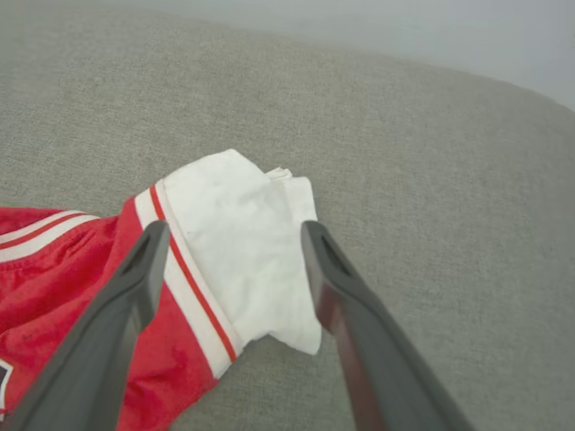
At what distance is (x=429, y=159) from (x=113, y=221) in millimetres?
235

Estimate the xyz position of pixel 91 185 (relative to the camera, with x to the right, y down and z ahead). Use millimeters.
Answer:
(-128, -20, 199)

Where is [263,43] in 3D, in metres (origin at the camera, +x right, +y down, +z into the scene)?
(-0.023, -0.165, 0.315)

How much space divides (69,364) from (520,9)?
1.939ft

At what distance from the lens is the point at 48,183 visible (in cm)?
19.3

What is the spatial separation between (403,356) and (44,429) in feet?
0.216

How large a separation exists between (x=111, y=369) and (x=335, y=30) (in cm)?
53.5

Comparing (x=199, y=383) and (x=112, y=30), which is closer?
(x=199, y=383)

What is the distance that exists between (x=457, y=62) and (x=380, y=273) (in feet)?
1.444

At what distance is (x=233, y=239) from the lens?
175 millimetres

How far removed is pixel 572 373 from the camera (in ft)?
0.728

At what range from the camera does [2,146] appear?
197 mm

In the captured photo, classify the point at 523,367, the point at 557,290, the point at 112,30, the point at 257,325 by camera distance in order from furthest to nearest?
the point at 112,30 > the point at 557,290 > the point at 523,367 > the point at 257,325

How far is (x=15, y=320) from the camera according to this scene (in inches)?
5.64

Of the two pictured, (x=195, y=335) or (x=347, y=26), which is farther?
(x=347, y=26)

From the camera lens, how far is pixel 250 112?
0.851 feet

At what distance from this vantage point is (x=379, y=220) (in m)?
0.237

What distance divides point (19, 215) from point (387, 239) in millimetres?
228

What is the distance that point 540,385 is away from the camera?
0.212 metres

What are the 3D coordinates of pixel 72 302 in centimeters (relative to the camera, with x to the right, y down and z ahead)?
(-10.7, 4.4, 14.9)

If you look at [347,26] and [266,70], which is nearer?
[266,70]

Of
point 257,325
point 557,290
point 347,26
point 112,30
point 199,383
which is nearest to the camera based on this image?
point 199,383

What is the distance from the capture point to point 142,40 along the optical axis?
0.282 m
